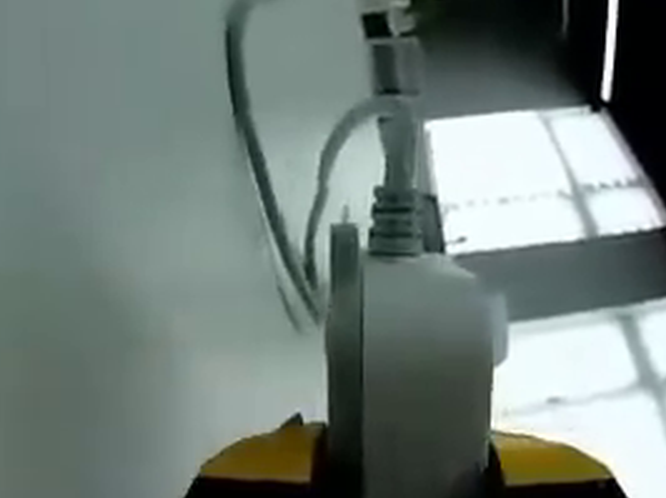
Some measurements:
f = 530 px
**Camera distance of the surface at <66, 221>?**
About 0.114 m.

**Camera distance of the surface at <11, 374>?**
About 0.090 m.

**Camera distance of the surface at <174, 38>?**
About 0.174 m.

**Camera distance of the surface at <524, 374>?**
About 2.873 m.

